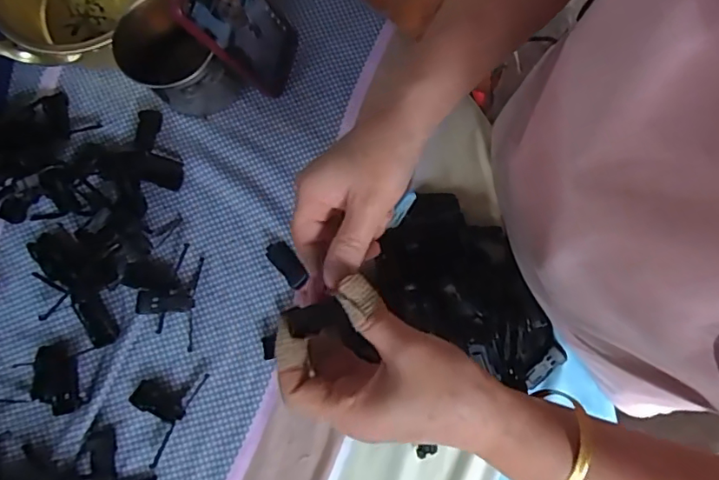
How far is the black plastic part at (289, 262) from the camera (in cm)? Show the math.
Endpoints: (271, 242), (304, 285)
Real span ≈ 5.1 cm
Span in the image = √((304 − 271)² + (285 − 242)²) = 54 px
Focal length ≈ 530 px
Depth = focal length × real span / span in the image = 530 × 5.1 / 54 = 50.1 cm
